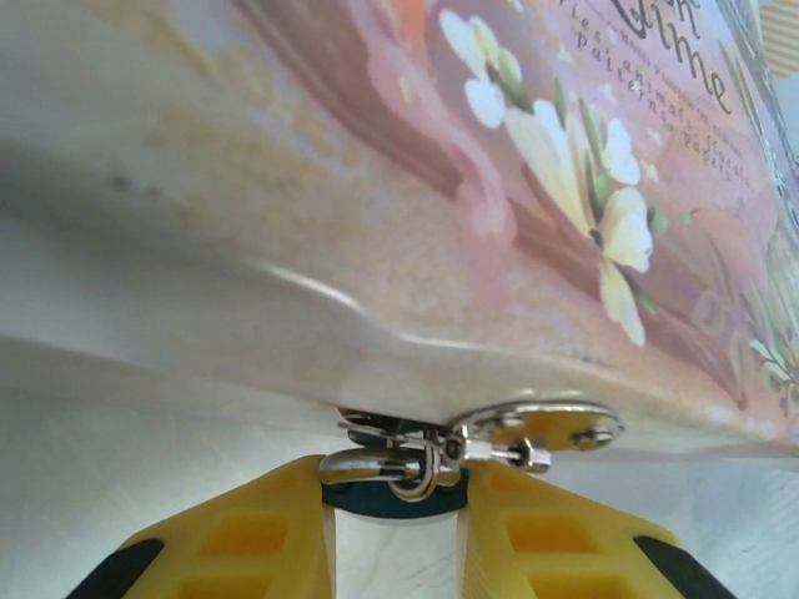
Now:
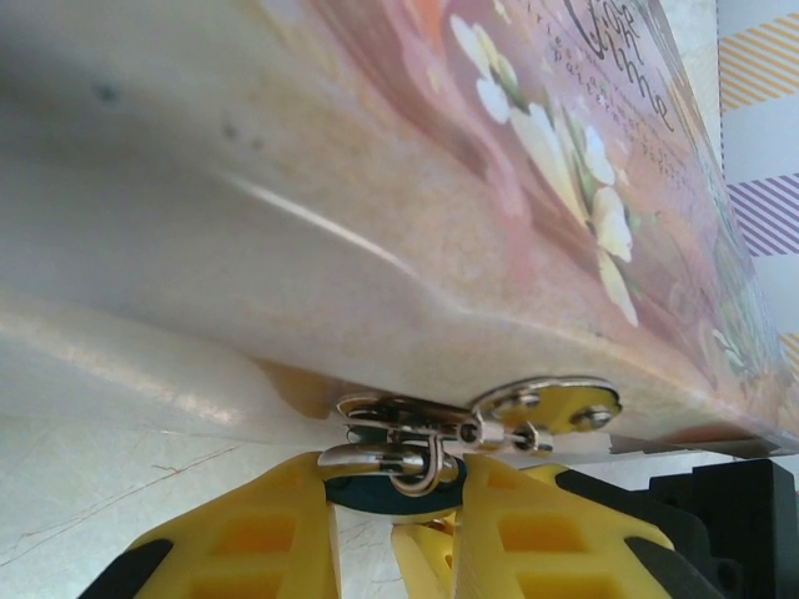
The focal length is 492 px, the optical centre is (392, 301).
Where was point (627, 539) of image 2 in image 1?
on the gripper
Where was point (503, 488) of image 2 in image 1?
on the gripper
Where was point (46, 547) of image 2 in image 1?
out of view
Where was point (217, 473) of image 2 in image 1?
hidden
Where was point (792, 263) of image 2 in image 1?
out of view
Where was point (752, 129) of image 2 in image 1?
out of view
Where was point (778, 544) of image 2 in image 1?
out of view
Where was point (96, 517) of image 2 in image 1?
hidden
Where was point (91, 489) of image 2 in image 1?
hidden
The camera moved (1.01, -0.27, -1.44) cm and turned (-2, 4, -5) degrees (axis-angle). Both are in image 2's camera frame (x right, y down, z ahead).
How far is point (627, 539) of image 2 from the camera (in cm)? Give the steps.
Match in image 1: it moves with the camera, so can't triangulate
Depth ≈ 6.2 cm
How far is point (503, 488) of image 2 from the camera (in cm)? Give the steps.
Match in image 1: it moves with the camera, so can't triangulate
Depth ≈ 7.7 cm
